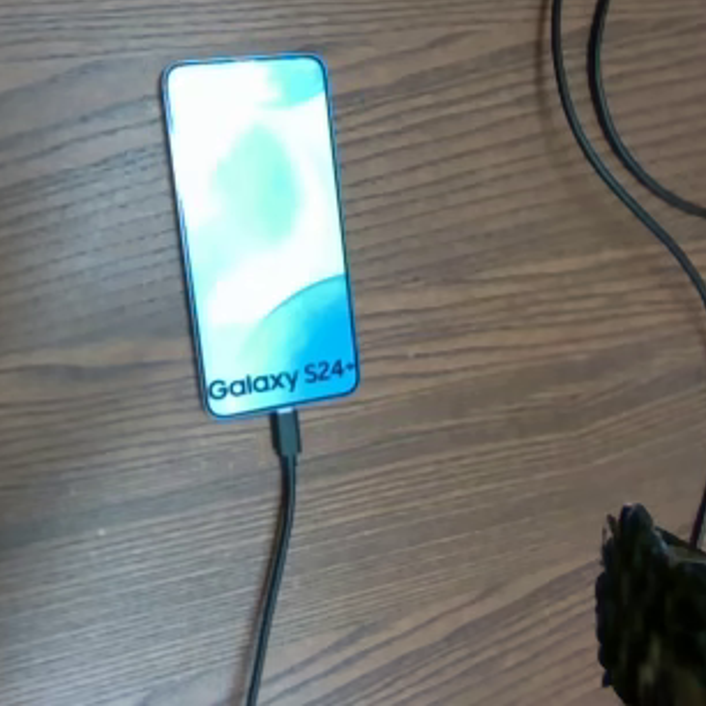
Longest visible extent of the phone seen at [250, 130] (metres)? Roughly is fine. 0.16 m
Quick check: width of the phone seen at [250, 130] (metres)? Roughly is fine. 0.07 m
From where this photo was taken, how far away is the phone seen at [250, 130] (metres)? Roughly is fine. 0.33 m
